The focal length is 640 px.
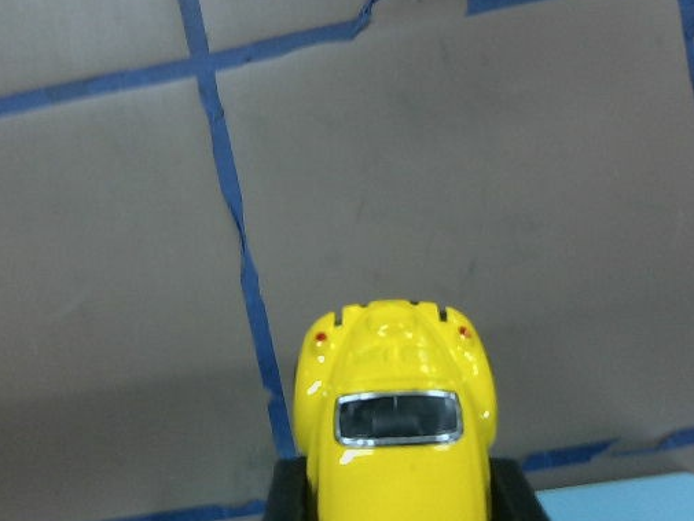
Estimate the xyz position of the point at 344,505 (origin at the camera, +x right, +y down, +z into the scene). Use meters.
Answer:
(-0.001, 0.051, 0.132)

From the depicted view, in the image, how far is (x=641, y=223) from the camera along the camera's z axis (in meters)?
0.317

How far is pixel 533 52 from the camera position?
31.3cm

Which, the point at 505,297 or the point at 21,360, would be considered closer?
the point at 505,297

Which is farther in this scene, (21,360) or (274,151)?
(21,360)

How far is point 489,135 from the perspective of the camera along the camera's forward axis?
319 mm

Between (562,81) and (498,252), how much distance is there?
0.295 ft

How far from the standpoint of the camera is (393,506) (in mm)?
131

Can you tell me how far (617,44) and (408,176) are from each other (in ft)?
0.393

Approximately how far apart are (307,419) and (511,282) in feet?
0.652

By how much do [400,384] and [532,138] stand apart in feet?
0.700

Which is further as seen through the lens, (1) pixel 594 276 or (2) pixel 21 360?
(2) pixel 21 360

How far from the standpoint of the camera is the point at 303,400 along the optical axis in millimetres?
154

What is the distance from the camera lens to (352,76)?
0.322 meters

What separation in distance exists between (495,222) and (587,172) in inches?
2.02

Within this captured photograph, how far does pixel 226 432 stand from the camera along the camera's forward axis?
345 mm

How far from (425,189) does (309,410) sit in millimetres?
193

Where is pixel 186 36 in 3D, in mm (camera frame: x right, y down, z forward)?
(-82, -115, 326)

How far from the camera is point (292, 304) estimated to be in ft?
1.101

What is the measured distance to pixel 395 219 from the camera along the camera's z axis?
1.072 feet

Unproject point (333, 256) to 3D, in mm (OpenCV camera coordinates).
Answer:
(-7, -2, 331)
